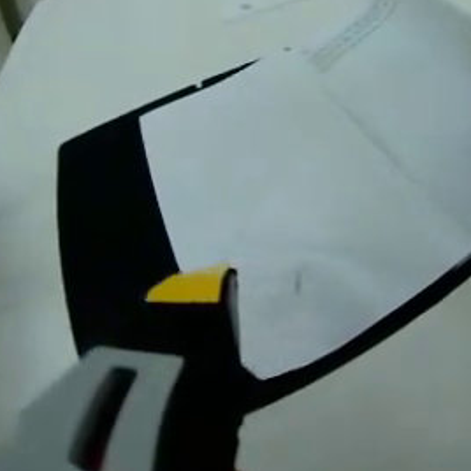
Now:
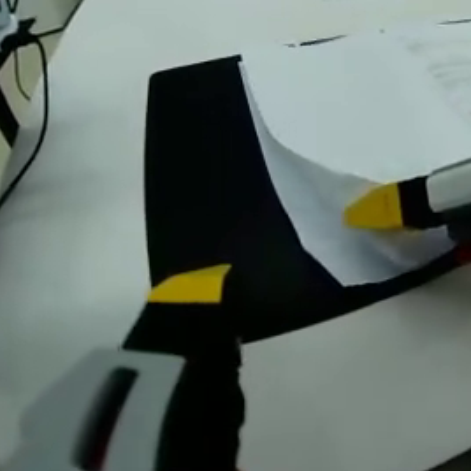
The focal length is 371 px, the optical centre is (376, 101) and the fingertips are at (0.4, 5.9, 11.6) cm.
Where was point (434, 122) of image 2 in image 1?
[340, 145]
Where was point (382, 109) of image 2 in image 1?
[284, 148]
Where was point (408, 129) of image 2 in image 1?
[309, 159]
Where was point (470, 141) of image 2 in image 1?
[384, 166]
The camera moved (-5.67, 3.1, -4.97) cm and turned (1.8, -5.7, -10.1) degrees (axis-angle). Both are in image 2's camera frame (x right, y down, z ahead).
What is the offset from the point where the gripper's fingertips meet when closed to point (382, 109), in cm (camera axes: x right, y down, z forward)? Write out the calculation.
Same point in image 1: (284, 148)
Lens distortion: small
Corrected for the turn = (284, 148) rotated by (-1.8, 5.7, 10.1) degrees = (314, 145)
Shift in x = 314 − 382 = -68 px
Pixels from centre = 314 − 376 = -62 px
Depth = (focal length × move right − pixels from centre × move ahead) / shift = (371 × (-5.67) − (-62) × (-4.97)) / (-68) = (-2103.57 − 308.14) / (-68) = -2411.71 / (-68) = 35.5 cm
Right of the camera = (x − centre x) × depth / focal length = (382 − 376) × 35.5 / 371 = 0.6 cm
Down from the camera = (y − centre y) × depth / focal length = (109 − 101) × 35.5 / 371 = 0.8 cm
Offset = (right, down, depth) − fingertips = (0.6, 0.8, 35.5) − (0.4, 5.9, 11.6) = (0.2, -5.1, 23.9) cm
Between the fingers? no
